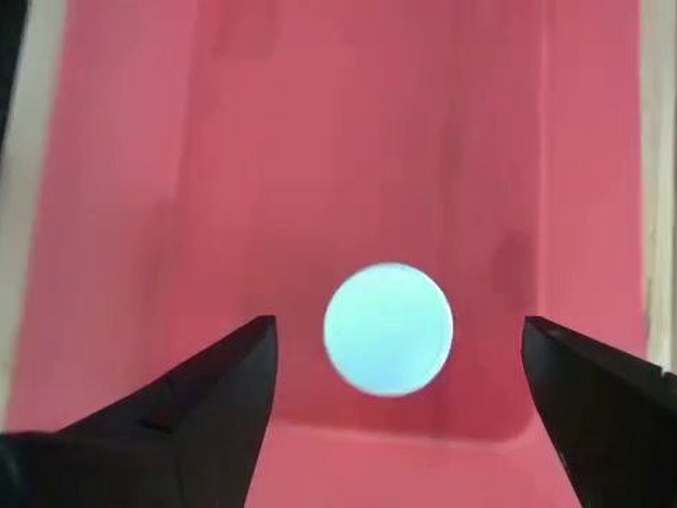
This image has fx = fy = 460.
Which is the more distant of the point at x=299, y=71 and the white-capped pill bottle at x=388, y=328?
point at x=299, y=71
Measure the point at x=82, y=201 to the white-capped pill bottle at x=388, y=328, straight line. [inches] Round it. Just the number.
7
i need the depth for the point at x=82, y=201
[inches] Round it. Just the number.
9
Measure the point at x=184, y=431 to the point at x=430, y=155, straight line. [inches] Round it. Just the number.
7
